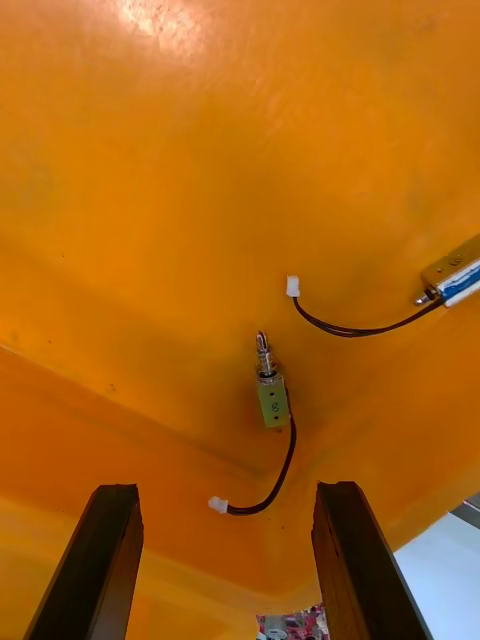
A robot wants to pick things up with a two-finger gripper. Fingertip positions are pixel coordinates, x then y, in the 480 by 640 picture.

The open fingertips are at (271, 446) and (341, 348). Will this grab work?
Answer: No

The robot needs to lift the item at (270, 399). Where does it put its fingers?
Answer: [[234, 382], [303, 371]]

